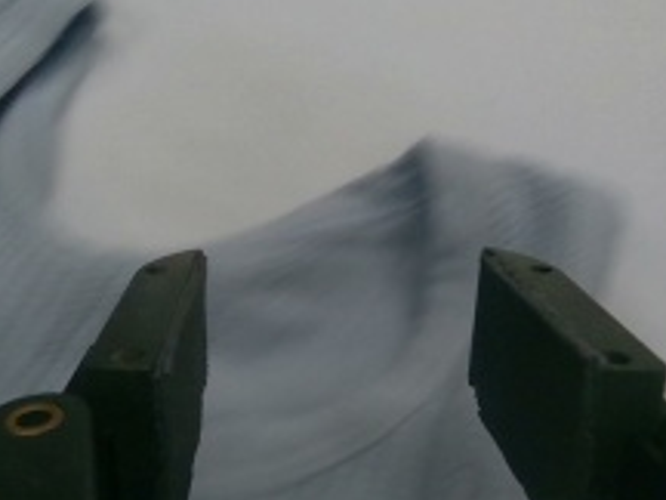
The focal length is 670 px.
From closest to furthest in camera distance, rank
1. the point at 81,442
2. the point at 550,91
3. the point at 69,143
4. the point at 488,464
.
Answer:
1. the point at 81,442
2. the point at 488,464
3. the point at 69,143
4. the point at 550,91

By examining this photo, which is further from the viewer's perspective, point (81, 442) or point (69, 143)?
point (69, 143)

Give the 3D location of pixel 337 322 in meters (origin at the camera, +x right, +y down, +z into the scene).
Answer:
(0.001, 0.018, 0.169)

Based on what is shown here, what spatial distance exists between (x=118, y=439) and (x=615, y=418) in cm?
5.4

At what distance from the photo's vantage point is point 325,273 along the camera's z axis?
0.577 ft

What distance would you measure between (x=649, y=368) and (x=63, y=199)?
0.155m

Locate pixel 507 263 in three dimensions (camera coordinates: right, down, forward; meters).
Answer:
(0.026, 0.002, 0.103)

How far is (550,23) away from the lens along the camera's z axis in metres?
0.228

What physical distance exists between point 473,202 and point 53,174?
0.379 feet

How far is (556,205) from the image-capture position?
0.178m

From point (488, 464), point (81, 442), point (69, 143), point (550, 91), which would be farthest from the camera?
point (550, 91)

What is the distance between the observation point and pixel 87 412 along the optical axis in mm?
66

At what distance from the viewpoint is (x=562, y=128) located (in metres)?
0.206

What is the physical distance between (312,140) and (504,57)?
70 mm

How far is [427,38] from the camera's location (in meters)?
0.221

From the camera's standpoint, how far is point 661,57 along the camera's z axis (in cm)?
22.2

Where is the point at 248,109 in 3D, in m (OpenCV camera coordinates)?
(-0.026, -0.042, 0.201)

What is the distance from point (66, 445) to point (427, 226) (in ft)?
0.417

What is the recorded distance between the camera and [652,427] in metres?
0.074

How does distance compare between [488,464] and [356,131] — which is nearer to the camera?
[488,464]

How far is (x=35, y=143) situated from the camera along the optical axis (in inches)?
7.47

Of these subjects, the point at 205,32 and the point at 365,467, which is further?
the point at 205,32
